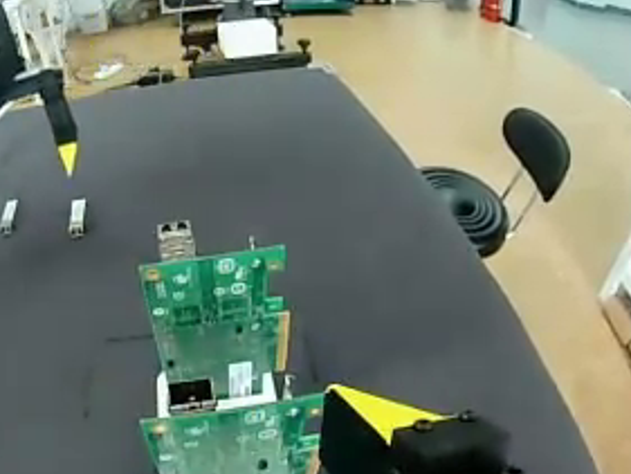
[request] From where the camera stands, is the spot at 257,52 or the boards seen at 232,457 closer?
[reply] The boards seen at 232,457
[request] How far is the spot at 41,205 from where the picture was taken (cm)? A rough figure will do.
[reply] Around 45 cm
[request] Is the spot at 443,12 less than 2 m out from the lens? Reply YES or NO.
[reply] NO
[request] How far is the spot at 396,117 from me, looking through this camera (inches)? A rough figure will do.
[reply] Around 88 in
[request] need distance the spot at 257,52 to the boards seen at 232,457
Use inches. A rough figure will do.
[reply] Around 84 in
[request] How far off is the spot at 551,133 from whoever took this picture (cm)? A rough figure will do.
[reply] Around 101 cm
